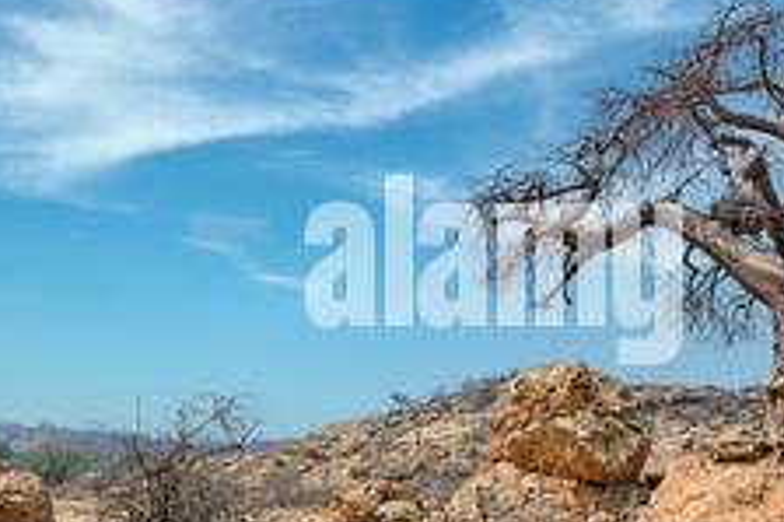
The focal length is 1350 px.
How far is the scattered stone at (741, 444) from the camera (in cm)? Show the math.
Opposite edges: (710, 446), (772, 446)
True span ~ 38.0 cm
Apparent span = 772 - 710 = 62 px
Distance from the camera = focal length * true span / apparent span = 1350 * 38.0 / 62 = 827.4 cm
